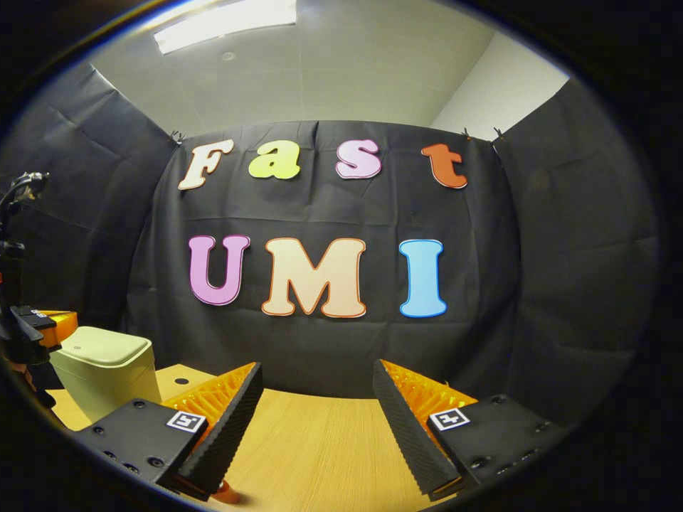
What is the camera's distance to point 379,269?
0.746m

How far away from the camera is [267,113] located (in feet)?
6.073

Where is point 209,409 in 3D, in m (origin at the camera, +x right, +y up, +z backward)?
(-0.061, -0.082, -0.074)

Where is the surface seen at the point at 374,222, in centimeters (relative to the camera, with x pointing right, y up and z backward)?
(11.7, 13.2, -80.4)

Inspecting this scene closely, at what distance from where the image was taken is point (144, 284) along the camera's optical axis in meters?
0.774

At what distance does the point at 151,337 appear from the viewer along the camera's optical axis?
0.708m

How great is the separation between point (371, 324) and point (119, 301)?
3.707 ft

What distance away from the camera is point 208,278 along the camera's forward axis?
76.2 cm

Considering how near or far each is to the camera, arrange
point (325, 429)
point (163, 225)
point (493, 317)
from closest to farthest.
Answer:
point (325, 429) → point (493, 317) → point (163, 225)

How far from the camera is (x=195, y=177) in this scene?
0.924 meters

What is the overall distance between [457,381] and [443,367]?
0.349 feet

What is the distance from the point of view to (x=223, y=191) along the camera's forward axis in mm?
882

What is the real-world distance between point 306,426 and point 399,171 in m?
1.047

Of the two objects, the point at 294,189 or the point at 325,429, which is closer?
the point at 325,429

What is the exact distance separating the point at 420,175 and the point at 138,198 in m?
1.338

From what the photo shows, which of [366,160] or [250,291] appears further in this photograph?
[366,160]

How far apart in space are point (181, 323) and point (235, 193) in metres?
0.644

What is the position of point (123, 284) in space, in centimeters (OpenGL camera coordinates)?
(-102.2, -11.8, -73.7)

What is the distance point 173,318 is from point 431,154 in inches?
53.74

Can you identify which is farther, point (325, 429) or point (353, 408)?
point (353, 408)

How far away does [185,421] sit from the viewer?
0.176 feet

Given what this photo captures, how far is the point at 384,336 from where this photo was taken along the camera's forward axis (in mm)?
683

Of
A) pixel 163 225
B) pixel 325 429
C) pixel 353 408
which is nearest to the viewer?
pixel 325 429
